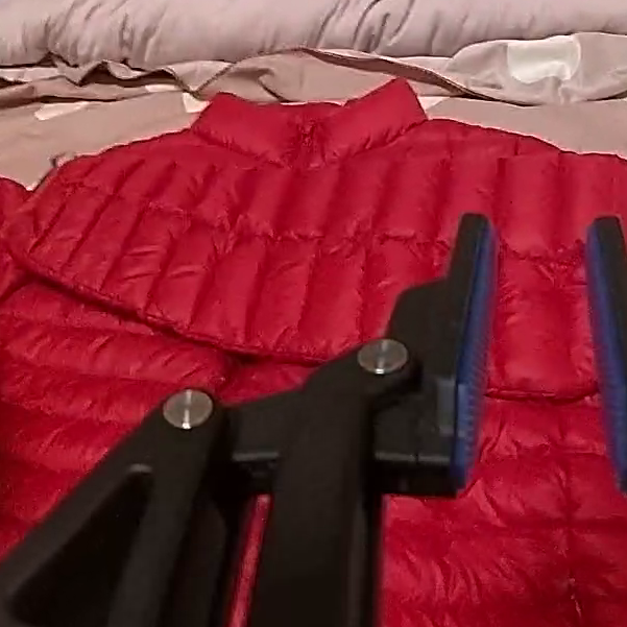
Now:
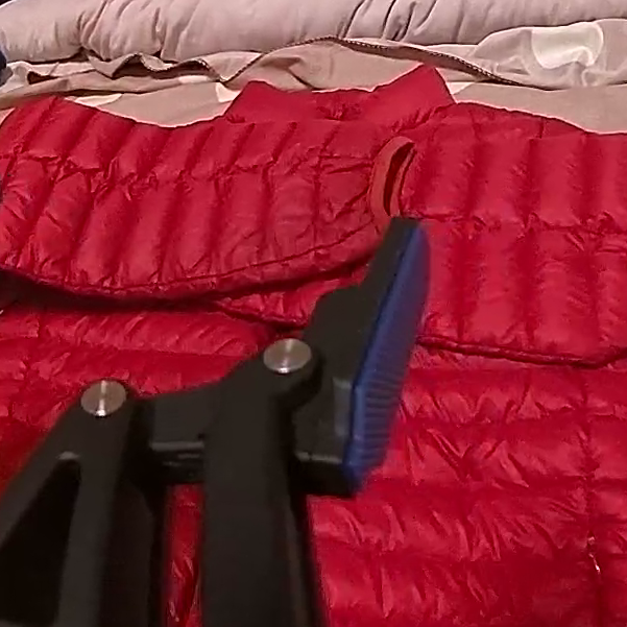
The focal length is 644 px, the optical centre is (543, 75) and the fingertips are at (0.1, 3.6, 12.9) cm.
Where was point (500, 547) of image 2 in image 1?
[478, 589]
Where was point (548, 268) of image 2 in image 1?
[518, 299]
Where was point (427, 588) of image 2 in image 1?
out of view
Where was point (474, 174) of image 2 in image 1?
[440, 195]
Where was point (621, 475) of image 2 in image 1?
[603, 515]
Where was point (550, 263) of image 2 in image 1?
[520, 294]
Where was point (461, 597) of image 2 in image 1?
out of view
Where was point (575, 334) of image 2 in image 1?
[549, 369]
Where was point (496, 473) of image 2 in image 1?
[472, 513]
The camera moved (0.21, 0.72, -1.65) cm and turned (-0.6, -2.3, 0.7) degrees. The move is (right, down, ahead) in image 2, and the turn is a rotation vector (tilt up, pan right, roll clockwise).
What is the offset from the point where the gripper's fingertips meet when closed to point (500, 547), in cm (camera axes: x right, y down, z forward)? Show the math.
Match in image 1: (478, 589)
Lens distortion: too large to triangulate
Depth ~ 21.3 cm
Right of the camera ~ -1.8 cm
Down from the camera ~ 19.5 cm
Offset = (right, down, depth) - fingertips = (-1.8, 19.5, 21.3) - (0.1, 3.6, 12.9) = (-1.9, 15.9, 8.4) cm
Would closing now pinch that exact spot? no
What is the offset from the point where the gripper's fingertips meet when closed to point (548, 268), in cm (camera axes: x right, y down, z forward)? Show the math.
Match in image 1: (518, 299)
Lens distortion: too large to triangulate
Depth ~ 33.0 cm
Right of the camera ~ 0.2 cm
Down from the camera ~ 10.2 cm
Offset = (right, down, depth) - fingertips = (0.2, 10.2, 33.0) - (0.1, 3.6, 12.9) = (0.1, 6.6, 20.1) cm
Would closing now pinch that exact spot? no
